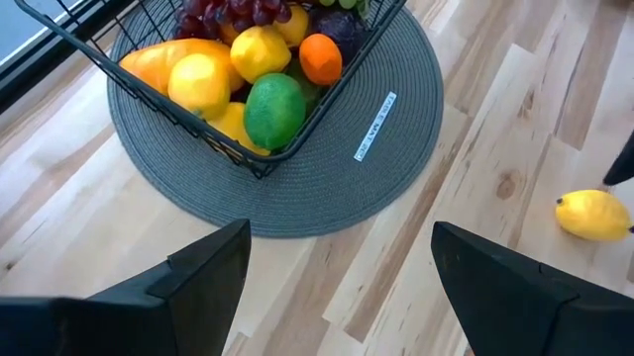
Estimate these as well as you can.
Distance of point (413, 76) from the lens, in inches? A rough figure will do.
15 inches.
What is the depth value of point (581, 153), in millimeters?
380 millimeters.
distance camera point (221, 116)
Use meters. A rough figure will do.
0.27 meters.
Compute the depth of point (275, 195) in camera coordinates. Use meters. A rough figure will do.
0.31 meters.
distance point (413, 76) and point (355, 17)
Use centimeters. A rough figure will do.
12 centimeters.
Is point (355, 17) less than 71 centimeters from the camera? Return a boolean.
True
